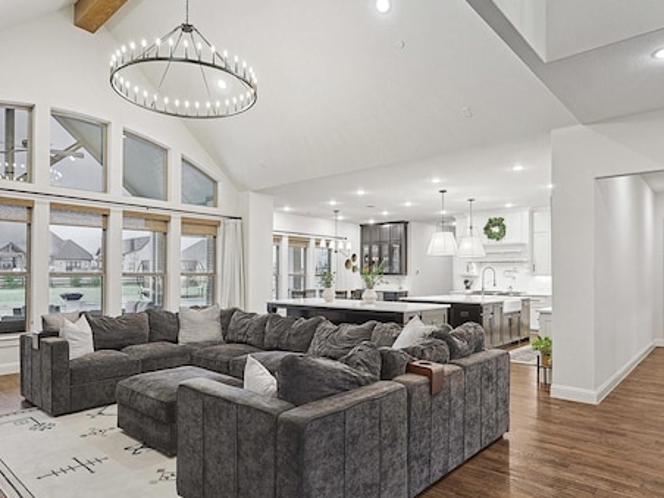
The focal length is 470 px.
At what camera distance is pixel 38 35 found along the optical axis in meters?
6.09

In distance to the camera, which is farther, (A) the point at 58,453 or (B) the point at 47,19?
(B) the point at 47,19

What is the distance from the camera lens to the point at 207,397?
245cm

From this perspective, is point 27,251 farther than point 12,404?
Yes

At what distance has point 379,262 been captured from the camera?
12430 mm

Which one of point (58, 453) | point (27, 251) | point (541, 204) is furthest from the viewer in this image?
point (541, 204)

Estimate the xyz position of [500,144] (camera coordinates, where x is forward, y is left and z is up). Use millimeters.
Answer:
(5546, -1908, 1186)

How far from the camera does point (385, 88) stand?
529cm

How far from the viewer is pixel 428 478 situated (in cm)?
288

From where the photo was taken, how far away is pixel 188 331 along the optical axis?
551 centimetres

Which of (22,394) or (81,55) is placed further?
(81,55)

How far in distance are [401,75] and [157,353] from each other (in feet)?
12.8

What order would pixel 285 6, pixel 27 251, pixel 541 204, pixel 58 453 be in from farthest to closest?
pixel 541 204
pixel 27 251
pixel 285 6
pixel 58 453

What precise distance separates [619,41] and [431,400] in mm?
2529

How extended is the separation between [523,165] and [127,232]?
588 cm

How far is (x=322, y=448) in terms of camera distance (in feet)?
6.81

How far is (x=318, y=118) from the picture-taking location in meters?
6.14

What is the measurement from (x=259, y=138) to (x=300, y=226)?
449 cm

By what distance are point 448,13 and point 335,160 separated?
2.77 meters

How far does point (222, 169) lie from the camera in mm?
8307

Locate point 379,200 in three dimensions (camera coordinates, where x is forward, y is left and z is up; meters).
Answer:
(9.16, -0.90, 0.92)

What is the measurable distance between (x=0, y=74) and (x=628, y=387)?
8.47 meters

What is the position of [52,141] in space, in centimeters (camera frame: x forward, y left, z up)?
(635, 387, 148)
